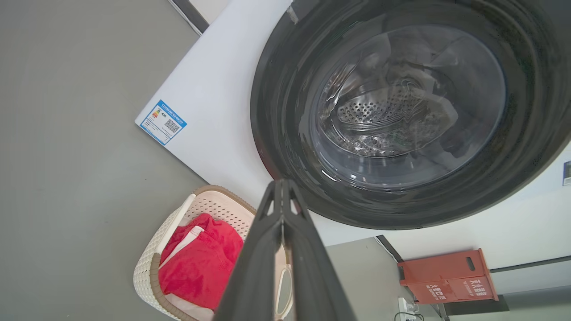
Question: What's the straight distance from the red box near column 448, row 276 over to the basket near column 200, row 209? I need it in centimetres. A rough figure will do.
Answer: 127 cm

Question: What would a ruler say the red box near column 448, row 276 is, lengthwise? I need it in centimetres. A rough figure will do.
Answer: 40 cm

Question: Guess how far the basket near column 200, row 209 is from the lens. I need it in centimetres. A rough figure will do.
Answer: 47 cm

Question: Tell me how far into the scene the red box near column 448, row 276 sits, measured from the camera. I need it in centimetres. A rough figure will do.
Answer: 105 cm

